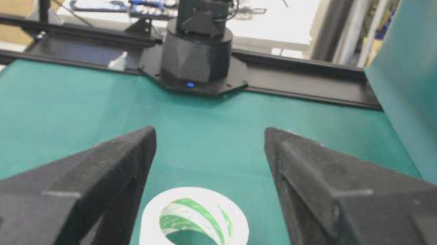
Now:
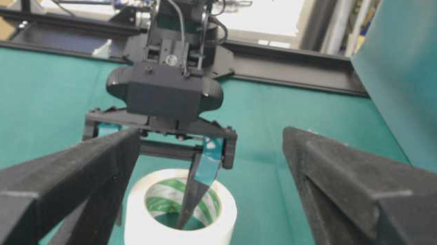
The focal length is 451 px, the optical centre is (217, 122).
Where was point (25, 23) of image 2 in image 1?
[43, 33]
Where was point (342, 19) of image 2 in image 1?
[357, 23]
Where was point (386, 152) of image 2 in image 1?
[398, 167]
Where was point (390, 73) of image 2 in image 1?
[403, 86]
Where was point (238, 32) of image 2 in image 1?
[252, 40]
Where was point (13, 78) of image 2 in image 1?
[32, 91]
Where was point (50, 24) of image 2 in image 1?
[67, 35]
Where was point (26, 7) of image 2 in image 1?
[43, 18]
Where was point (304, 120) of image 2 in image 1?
[316, 133]
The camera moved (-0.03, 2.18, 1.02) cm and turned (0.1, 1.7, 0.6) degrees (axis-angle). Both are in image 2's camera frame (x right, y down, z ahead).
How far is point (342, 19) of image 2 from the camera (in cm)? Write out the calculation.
In image 1: (357, 23)
Lens distortion: small
Corrected for the turn = (357, 23) rotated by (-0.1, -1.7, -0.6) degrees = (341, 23)
Parallax in y = 23 − 19 = 4 px, too small to triangulate
Depth by eye ≈ 311.9 cm
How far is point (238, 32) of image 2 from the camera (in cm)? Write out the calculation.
In image 1: (252, 40)
Lens distortion: small
Corrected for the turn = (252, 40) rotated by (-0.1, -1.7, -0.6) degrees = (238, 41)
Parallax in y = 41 − 32 = 9 px, too small to triangulate
Depth by eye ≈ 124.6 cm
